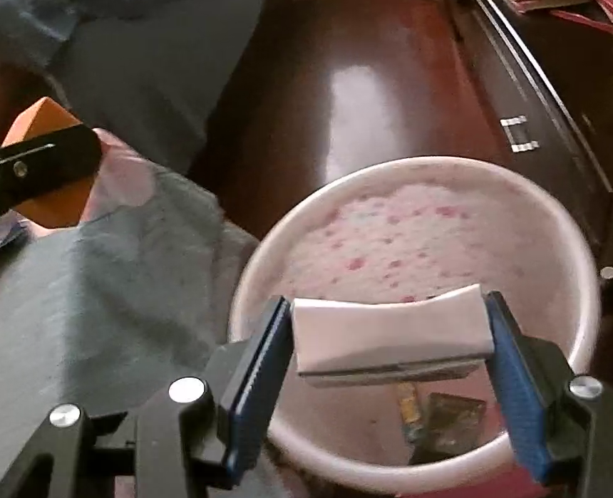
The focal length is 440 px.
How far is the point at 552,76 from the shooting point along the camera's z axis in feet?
1.313

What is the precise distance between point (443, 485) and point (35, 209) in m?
0.200

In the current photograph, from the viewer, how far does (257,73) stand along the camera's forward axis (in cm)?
156.1

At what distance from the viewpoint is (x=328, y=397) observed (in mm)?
366

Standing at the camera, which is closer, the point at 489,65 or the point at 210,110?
the point at 489,65

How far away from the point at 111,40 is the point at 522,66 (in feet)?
2.368

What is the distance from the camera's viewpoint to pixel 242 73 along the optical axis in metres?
1.554

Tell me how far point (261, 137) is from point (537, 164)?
0.896 metres

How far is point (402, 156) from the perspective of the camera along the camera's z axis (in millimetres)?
1004

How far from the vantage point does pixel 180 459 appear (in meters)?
0.062

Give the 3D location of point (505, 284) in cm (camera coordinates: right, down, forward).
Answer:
(16.8, 3.4, 34.7)

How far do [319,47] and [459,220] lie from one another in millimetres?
1405

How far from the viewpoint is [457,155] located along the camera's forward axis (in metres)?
0.933

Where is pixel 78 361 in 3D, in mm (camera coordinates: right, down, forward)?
(-121, 61, 204)

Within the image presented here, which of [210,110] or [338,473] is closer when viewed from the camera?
[338,473]

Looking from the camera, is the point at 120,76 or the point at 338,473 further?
the point at 120,76

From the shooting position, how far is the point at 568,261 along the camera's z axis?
214 millimetres

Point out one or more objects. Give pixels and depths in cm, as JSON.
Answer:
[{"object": "white folded box", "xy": [392, 329], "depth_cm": 10.3}, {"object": "pink bin", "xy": [583, 290], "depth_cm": 19.4}]
